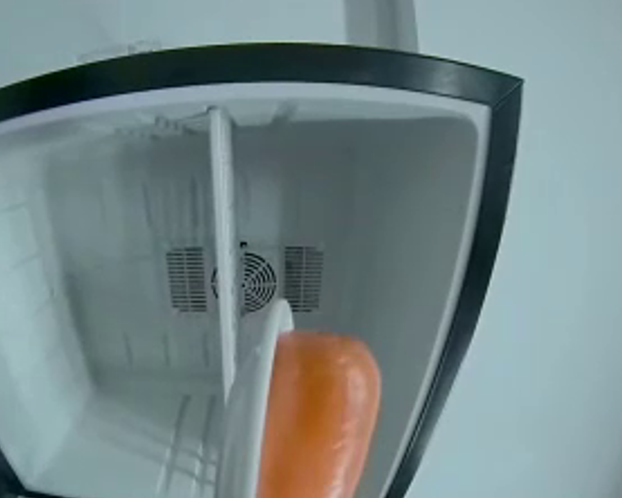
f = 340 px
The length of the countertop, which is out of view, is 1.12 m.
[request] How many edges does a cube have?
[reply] Twelve edges
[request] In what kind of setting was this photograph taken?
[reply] It was taken at the opening of a pale, empty compartment that resembles the interior of a refrigerator.
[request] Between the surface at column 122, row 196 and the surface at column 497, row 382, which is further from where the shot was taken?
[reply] surface at column 497, row 382
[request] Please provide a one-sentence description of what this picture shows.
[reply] The picture shows a smooth, rounded orange object beside the rim of a white item, in front of an open, pale compartment with a dark border and vents on its back wall.
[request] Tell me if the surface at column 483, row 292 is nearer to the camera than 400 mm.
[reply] Yes
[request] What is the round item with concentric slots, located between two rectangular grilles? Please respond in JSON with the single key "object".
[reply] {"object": "circular vent cover"}
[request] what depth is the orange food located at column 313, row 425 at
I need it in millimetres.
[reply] 104
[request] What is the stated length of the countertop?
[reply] The stated length of the countertop is 1.12 m.
